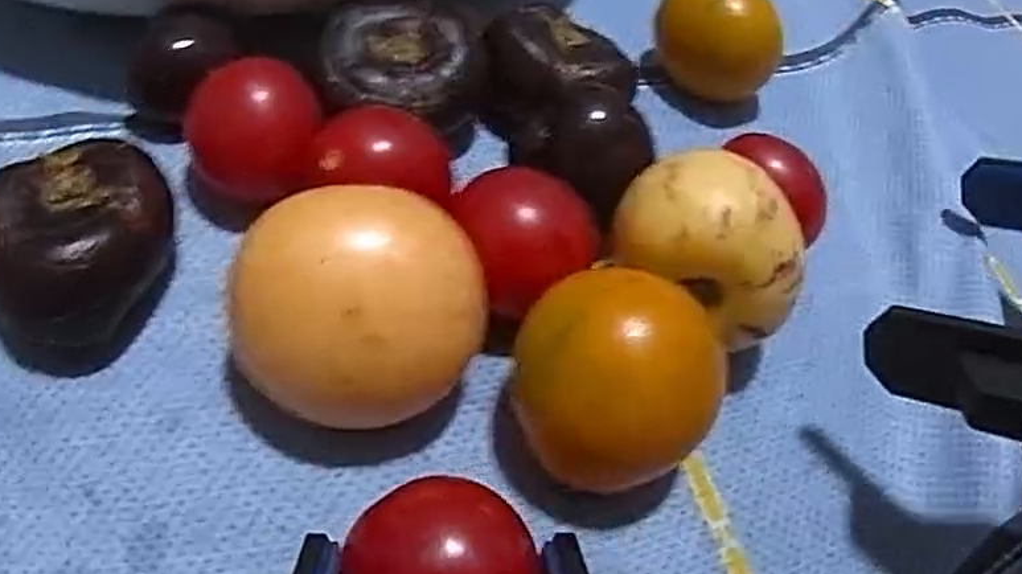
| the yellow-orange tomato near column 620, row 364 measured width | 1.4 in. |
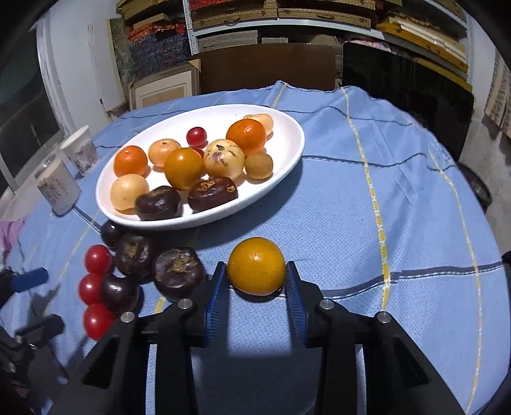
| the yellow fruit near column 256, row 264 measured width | 1.4 in. |
